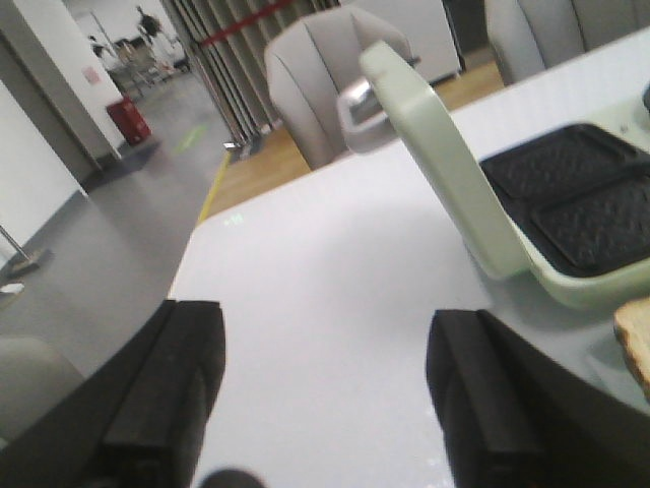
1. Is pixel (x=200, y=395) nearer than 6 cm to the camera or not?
No.
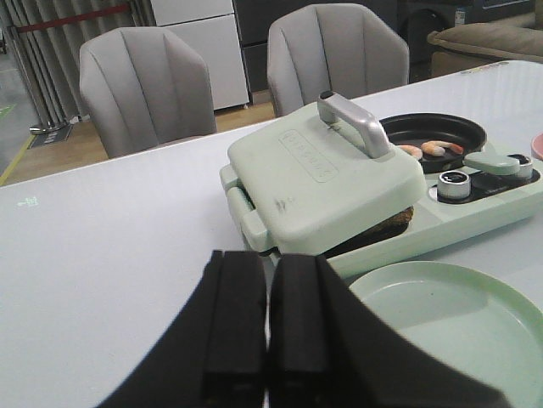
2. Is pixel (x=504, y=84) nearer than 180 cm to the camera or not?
Yes.
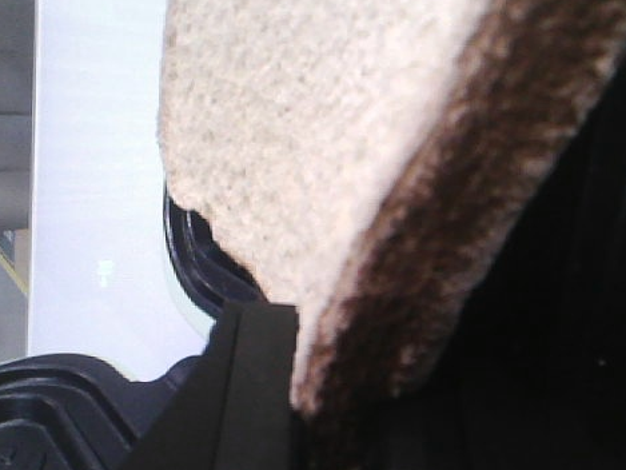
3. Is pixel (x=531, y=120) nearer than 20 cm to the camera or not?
Yes.
